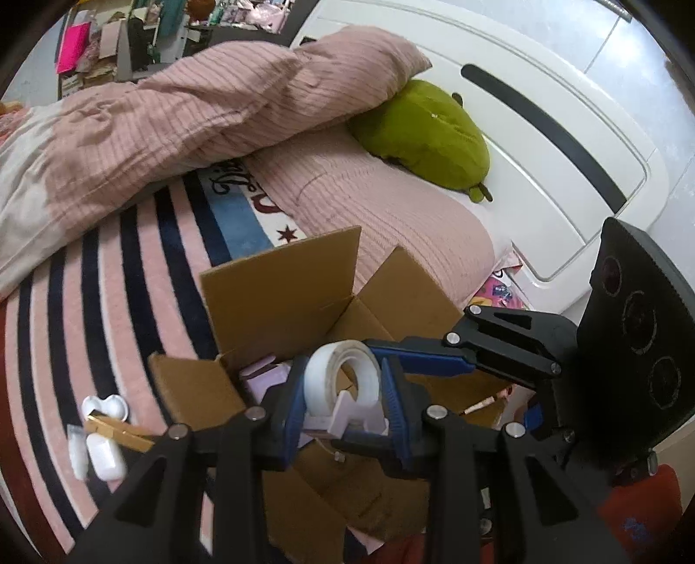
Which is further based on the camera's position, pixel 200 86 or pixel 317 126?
pixel 317 126

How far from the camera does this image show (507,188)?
1.706ft

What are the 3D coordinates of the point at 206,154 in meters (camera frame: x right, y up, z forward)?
(-0.227, 0.227, 0.346)

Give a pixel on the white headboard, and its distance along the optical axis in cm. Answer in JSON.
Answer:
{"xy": [542, 143], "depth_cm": 42.0}

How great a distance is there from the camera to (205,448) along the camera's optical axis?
6.5 cm

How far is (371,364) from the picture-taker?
0.120m

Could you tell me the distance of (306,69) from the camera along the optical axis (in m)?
0.332

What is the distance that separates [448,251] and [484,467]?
13.77 inches

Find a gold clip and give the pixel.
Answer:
(119, 429)

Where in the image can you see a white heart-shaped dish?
(104,405)

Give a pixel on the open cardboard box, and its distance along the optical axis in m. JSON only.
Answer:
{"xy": [278, 295], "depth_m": 0.183}

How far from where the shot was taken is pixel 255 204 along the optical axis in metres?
0.422

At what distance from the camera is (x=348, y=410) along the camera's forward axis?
9.5cm

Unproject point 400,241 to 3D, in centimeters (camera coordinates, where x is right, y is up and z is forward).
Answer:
(7.6, 7.4, 36.6)

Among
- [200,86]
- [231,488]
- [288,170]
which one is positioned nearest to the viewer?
[231,488]

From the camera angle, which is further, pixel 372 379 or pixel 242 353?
pixel 242 353

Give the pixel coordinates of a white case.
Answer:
(104, 455)

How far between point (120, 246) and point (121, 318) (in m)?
0.124

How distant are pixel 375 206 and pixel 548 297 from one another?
0.485 metres

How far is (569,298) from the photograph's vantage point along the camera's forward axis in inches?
18.75

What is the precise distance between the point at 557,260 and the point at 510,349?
0.564m

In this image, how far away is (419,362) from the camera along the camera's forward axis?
4.76 inches
